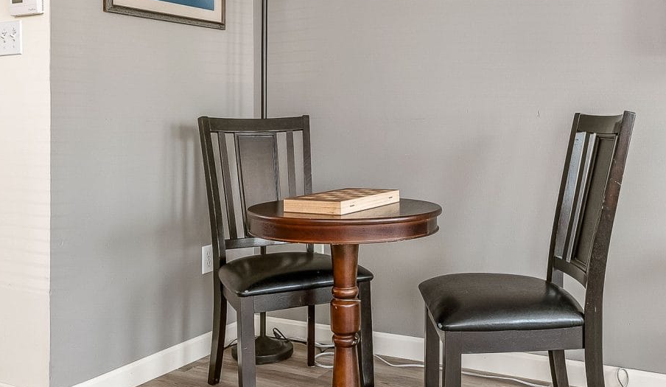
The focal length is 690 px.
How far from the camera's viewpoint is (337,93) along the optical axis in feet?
9.85

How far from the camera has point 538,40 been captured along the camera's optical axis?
255cm

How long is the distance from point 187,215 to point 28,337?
2.55 feet

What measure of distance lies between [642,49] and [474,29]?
2.05 feet

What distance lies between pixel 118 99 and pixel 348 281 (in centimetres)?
113

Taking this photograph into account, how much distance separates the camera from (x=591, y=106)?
248 cm

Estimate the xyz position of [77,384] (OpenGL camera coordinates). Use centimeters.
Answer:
(-88, -66, -243)

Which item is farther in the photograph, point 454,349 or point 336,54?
point 336,54

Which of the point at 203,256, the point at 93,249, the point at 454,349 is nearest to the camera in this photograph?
the point at 454,349

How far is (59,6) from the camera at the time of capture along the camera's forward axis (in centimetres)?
231

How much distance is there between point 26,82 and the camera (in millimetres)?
2335

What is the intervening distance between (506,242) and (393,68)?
85 centimetres

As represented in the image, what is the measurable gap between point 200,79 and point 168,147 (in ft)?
1.11

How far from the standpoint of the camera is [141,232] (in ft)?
8.82

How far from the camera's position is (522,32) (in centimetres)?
258

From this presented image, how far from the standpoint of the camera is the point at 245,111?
126 inches

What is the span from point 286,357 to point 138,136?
1088 mm

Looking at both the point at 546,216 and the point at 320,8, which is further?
the point at 320,8

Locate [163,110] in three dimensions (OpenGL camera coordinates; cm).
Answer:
(-66, 33, -275)

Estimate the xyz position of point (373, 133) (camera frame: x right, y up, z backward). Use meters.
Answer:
(0.17, 0.26, -2.92)

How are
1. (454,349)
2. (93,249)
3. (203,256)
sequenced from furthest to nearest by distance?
1. (203,256)
2. (93,249)
3. (454,349)

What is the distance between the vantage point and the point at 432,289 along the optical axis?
2.09m
